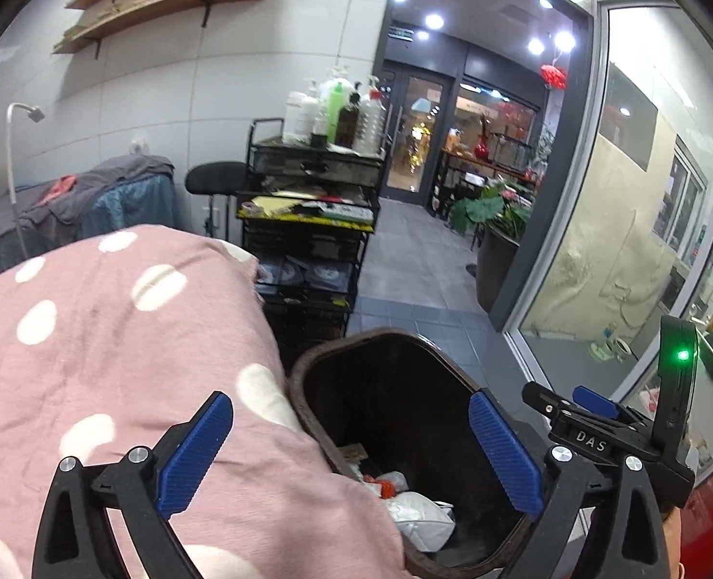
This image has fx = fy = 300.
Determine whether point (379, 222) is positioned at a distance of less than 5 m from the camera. yes
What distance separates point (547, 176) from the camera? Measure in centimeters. Maybe 122.0 cm.
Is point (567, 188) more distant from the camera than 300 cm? no
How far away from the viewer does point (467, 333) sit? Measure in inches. 62.4 in or so.
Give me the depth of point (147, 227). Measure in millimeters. Its depth is about 403 mm.
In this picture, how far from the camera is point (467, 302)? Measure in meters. I'd say 2.142 m.
